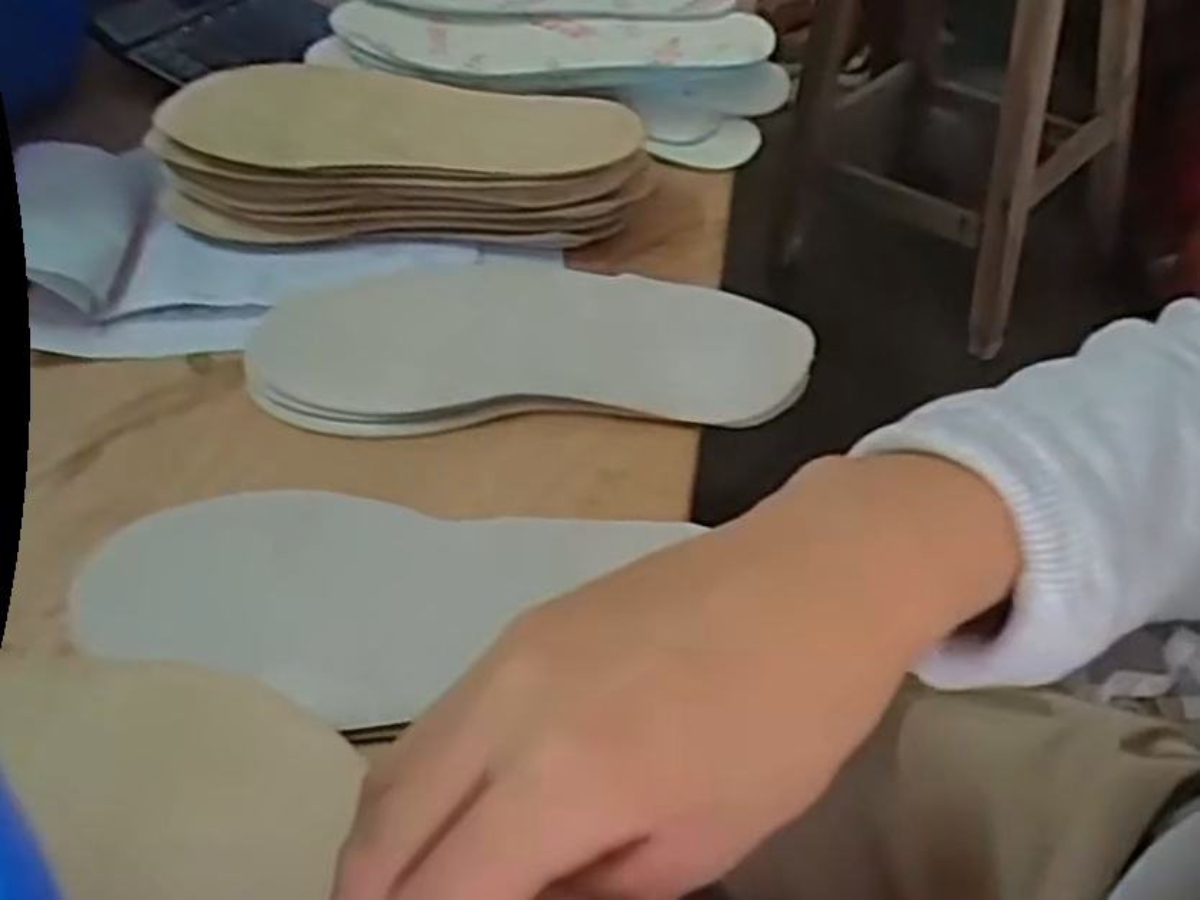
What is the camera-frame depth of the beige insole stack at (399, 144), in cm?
54.0
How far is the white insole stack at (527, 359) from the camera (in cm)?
45.9
